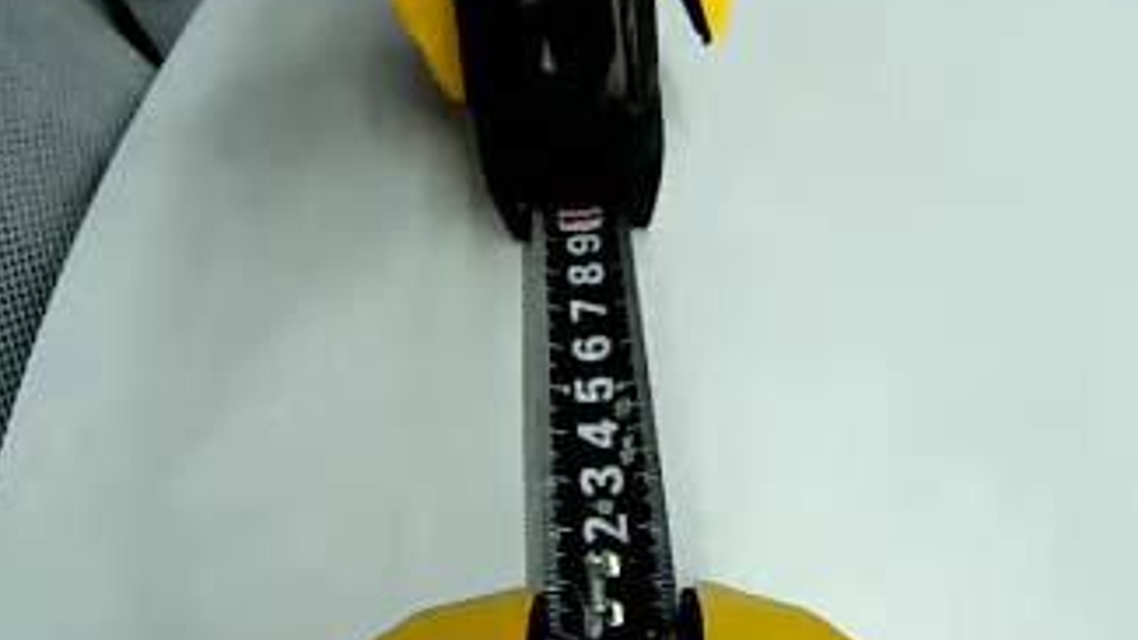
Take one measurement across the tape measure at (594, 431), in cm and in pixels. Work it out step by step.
True size: about 2.4 cm
Edges: (530, 431), (653, 431)
Apparent size = 653 - 530 = 123 px
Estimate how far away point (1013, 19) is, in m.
0.239
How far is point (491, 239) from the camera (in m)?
0.191
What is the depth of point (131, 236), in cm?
20.5
